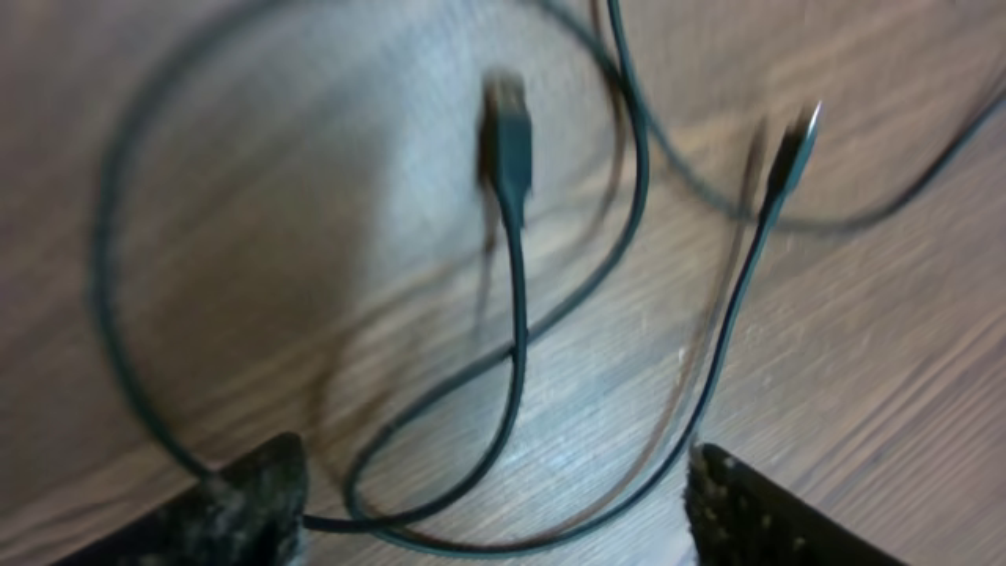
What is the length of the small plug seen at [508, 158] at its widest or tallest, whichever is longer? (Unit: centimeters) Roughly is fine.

5

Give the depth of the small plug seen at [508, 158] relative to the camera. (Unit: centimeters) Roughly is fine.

16

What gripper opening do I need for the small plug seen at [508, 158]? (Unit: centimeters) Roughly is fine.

2

